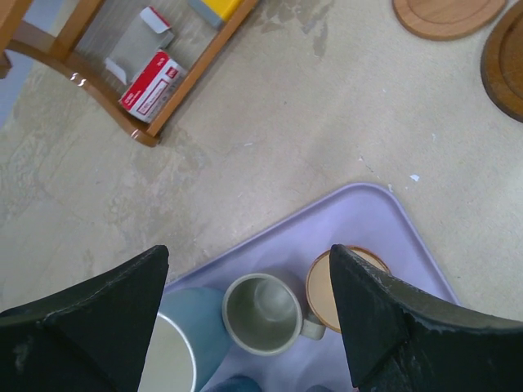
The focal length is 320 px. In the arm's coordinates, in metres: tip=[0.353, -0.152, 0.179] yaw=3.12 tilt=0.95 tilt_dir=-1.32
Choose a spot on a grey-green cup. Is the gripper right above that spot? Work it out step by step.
Grey-green cup: at (265, 314)
Spot straight below the gripper: (313, 236)
Offset right in the image ≈ -0.044 m
Offset up in the image ≈ -0.074 m
Image right, in the arm's axes = (cos(yaw), sin(yaw)) = (cos(3.12), sin(3.12)) = (-1.000, 0.022)
Image up, in the arm's axes = (-sin(yaw), cos(yaw)) = (-0.022, -1.000)
Move = offset right × image right + offset up × image up = -0.044 × (-1.000, 0.022) + (-0.074) × (-0.022, -1.000) = (0.046, 0.073) m
Goal = tip + move = (0.353, -0.152) + (0.046, 0.073) = (0.399, -0.079) m
Length of the move = √(0.046² + 0.073²) = 0.086 m
Lined up (within 0.02 m)? 0.086 ≥ 0.02, so no
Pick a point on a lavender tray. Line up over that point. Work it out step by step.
Lavender tray: at (362, 216)
Spot straight below the gripper: (313, 236)
Offset right in the image ≈ 0.044 m
Offset up in the image ≈ 0.019 m
Image right, in the arm's axes = (cos(yaw), sin(yaw)) = (cos(3.12), sin(3.12)) = (-1.000, 0.022)
Image up, in the arm's axes = (-sin(yaw), cos(yaw)) = (-0.022, -1.000)
Move = offset right × image right + offset up × image up = 0.044 × (-1.000, 0.022) + 0.019 × (-0.022, -1.000) = (-0.044, -0.018) m
Goal = tip + move = (0.353, -0.152) + (-0.044, -0.018) = (0.309, -0.170) m
Length of the move = √((-0.044)² + (-0.018)²) = 0.048 m
Lined up already (within 0.02 m)? 0.048 ≥ 0.02, so no
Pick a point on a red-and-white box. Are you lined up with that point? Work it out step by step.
Red-and-white box: at (149, 91)
Spot straight below the gripper: (313, 236)
Offset right in the image ≈ -0.153 m
Offset up in the image ≈ 0.141 m
Image right, in the arm's axes = (cos(yaw), sin(yaw)) = (cos(3.12), sin(3.12)) = (-1.000, 0.022)
Image up, in the arm's axes = (-sin(yaw), cos(yaw)) = (-0.022, -1.000)
Move = offset right × image right + offset up × image up = -0.153 × (-1.000, 0.022) + 0.141 × (-0.022, -1.000) = (0.150, -0.144) m
Goal = tip + move = (0.353, -0.152) + (0.150, -0.144) = (0.503, -0.296) m
Length of the move = √(0.150² + (-0.144)²) = 0.208 m
Lined up (within 0.02 m)? 0.208 ≥ 0.02, so no
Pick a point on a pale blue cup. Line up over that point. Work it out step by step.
Pale blue cup: at (191, 342)
Spot straight below the gripper: (313, 236)
Offset right in the image ≈ -0.066 m
Offset up in the image ≈ -0.070 m
Image right, in the arm's axes = (cos(yaw), sin(yaw)) = (cos(3.12), sin(3.12)) = (-1.000, 0.022)
Image up, in the arm's axes = (-sin(yaw), cos(yaw)) = (-0.022, -1.000)
Move = offset right × image right + offset up × image up = -0.066 × (-1.000, 0.022) + (-0.070) × (-0.022, -1.000) = (0.068, 0.069) m
Goal = tip + move = (0.353, -0.152) + (0.068, 0.069) = (0.421, -0.083) m
Length of the move = √(0.068² + 0.069²) = 0.097 m
Lined up already (within 0.02 m)? 0.097 ≥ 0.02, so no
